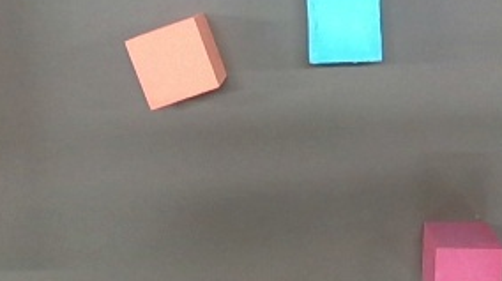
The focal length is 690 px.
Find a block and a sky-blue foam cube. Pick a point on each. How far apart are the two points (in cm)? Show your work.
Block: at (179, 66), depth ≈ 54.8 cm
Sky-blue foam cube: at (343, 13), depth ≈ 54.6 cm
Difference across the image ≈ 13.8 cm
Depth difference = 54.8 - 54.6 = 0.2 cm
Straight-line distance = √(difference across the image² + depth difference²) = √(13.8² + 0.2²) = 13.8 cm
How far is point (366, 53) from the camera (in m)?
0.55
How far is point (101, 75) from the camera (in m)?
0.61
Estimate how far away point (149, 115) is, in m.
0.61
